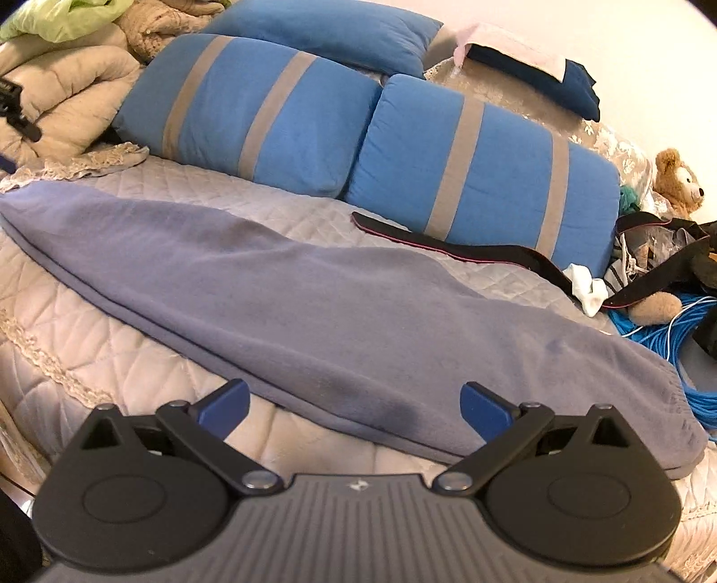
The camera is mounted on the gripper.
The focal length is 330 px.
**Question:** What's nearer the camera in this picture, the point at (365, 271) or the quilted bed near (112, 350)?
**Answer:** the quilted bed near (112, 350)

**Question:** Does the camera see the point at (242, 271) from a shorter distance than the point at (387, 404)?
**Answer:** no

**Question:** Where along the depth axis is the point at (578, 410), counting from the camera?
**Answer:** 8.3 inches

**Question:** how far is the point at (365, 271) from the quilted bed near (112, 350) in real life
**Answer:** 8.4 inches

